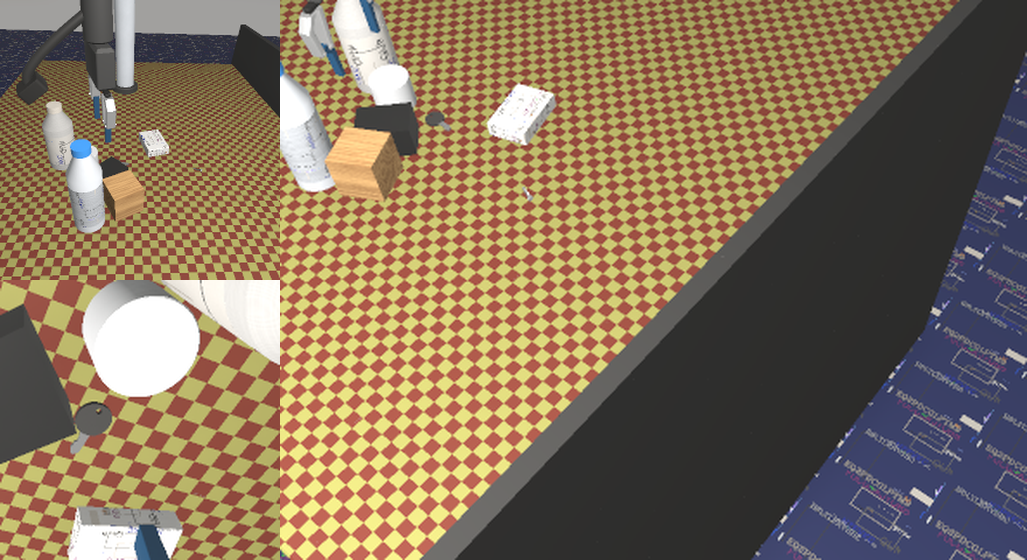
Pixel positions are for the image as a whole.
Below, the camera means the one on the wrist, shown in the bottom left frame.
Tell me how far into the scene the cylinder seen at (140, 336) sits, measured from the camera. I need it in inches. About 7.7 in from the camera.
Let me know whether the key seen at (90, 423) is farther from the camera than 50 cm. No.
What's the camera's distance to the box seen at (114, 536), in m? Maybe 0.300 m.
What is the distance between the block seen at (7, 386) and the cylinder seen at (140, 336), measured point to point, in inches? They're about 2.8 in apart.
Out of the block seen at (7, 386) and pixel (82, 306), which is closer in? The block seen at (7, 386) is in front.
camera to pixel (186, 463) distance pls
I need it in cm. That's 30.6 cm.
